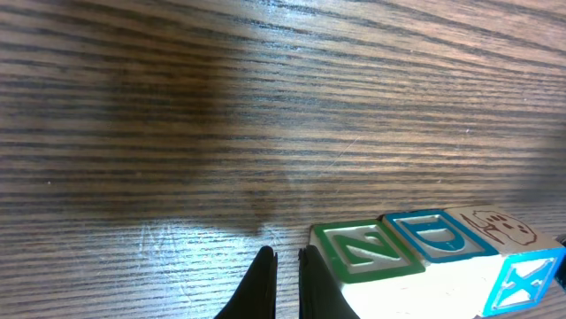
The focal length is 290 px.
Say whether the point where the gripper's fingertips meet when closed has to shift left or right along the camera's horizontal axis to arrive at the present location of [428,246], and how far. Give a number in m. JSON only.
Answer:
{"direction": "right", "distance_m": 0.051}

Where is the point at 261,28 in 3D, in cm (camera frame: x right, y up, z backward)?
(-0.6, 3.6, -7.9)

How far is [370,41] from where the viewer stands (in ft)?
0.290

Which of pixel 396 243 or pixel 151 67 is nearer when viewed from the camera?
pixel 151 67

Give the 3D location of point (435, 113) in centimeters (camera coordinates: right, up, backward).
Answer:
(5.5, 1.7, -10.5)

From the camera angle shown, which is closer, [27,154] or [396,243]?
[27,154]

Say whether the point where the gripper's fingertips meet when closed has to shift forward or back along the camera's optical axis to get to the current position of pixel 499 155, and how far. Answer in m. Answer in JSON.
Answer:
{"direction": "forward", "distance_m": 0.026}

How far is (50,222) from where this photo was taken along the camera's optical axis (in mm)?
85

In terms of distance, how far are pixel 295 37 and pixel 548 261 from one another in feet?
0.400

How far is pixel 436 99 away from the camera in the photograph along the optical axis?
10.3cm

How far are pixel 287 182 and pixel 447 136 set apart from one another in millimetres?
64

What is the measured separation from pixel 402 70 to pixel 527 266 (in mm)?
84

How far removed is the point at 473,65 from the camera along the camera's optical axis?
0.101 meters

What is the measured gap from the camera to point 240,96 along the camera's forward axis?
0.085 meters

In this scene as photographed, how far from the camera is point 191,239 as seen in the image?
9.9cm

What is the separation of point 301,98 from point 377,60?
0.027 metres

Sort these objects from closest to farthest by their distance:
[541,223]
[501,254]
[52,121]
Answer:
[52,121], [501,254], [541,223]

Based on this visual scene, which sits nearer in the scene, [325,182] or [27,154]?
[27,154]

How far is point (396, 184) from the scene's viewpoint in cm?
11.3

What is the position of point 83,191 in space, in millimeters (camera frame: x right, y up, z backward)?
(-59, -9, -84)

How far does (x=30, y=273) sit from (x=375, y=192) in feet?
0.391

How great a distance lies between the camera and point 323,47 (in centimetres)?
8.6

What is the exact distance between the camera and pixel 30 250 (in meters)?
0.086

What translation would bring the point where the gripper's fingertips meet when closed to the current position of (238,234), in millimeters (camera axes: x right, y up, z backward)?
(-15, 7, -8)

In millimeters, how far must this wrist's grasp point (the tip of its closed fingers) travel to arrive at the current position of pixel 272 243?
14

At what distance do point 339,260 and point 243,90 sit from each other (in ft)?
0.200

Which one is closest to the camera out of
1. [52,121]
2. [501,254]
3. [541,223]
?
[52,121]
